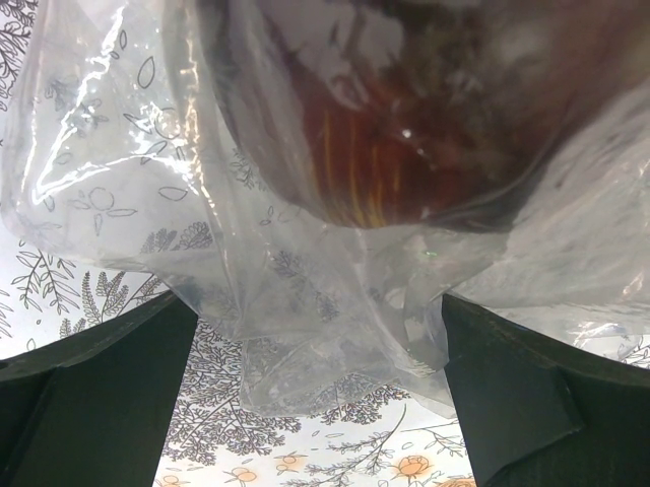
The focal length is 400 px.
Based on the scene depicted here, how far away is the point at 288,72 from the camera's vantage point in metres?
0.102

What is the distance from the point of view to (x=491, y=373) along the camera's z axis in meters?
0.099

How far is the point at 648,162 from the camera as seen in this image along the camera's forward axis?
0.118m

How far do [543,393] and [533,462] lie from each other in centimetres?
1.6

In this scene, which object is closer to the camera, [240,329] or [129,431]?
[129,431]

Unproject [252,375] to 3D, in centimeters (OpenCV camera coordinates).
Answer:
(-2.9, 5.7, 17.6)

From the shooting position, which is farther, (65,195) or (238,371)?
(238,371)

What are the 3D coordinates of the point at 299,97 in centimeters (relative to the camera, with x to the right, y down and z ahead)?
(-0.5, -3.9, 10.5)

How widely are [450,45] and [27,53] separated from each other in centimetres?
11.2

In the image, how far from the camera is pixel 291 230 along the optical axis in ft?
0.446

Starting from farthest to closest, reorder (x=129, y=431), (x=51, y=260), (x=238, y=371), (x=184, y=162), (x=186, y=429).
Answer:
1. (x=186, y=429)
2. (x=238, y=371)
3. (x=51, y=260)
4. (x=184, y=162)
5. (x=129, y=431)

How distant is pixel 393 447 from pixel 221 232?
149 millimetres

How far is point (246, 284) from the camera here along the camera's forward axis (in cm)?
14.8

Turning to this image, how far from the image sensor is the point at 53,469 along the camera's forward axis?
0.072 meters

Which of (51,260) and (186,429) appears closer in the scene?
(51,260)

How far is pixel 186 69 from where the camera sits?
0.108 metres

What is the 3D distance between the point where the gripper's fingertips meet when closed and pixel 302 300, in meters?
0.005

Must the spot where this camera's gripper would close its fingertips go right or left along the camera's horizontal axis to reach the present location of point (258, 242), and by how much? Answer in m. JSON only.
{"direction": "left", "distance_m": 0.019}

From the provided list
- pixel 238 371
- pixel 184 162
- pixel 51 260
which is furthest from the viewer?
pixel 238 371

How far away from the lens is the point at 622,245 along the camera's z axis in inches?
5.31

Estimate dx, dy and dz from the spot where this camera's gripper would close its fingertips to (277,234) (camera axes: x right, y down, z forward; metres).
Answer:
(-0.012, -0.022, -0.013)

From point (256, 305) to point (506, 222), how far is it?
3.70 inches

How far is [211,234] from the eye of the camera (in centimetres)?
13.7

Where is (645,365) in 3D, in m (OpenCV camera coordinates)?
(0.142, 0.051, 0.171)

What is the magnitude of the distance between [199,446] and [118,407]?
13.4cm

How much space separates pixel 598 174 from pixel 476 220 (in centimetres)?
3.8

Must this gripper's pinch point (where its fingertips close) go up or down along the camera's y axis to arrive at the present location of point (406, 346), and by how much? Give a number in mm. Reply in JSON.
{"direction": "down", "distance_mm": 23}
